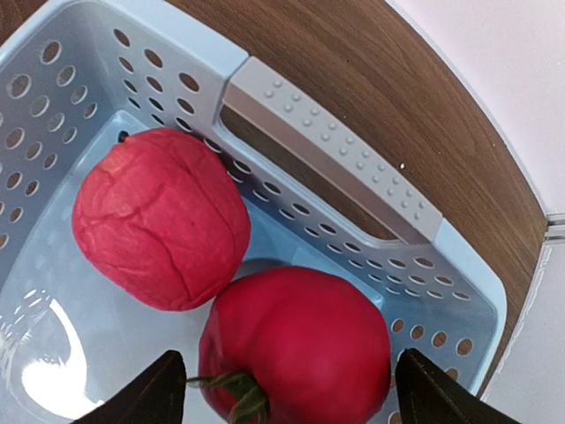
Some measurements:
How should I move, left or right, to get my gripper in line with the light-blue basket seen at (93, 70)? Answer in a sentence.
Horizontally, the light-blue basket is offset from the gripper to the left.
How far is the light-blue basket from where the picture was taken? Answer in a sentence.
In this image, the depth of the light-blue basket is roughly 92 mm.
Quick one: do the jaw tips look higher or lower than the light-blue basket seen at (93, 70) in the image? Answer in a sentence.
In the image, the jaw tips appear lower than the light-blue basket seen at (93, 70).
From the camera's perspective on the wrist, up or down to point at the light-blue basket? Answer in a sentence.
To line up on the light-blue basket, the camera view shows the gripper should go up.
